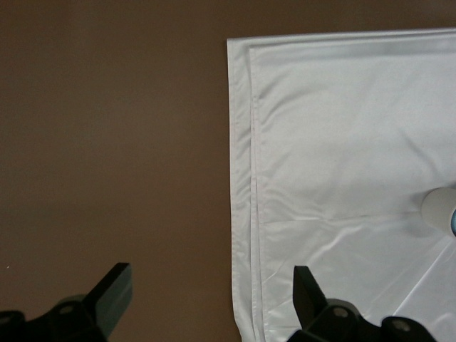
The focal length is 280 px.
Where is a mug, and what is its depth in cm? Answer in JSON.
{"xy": [439, 208], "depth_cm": 51.4}
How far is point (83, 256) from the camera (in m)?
0.611
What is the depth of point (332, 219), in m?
0.574
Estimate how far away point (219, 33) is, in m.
0.532
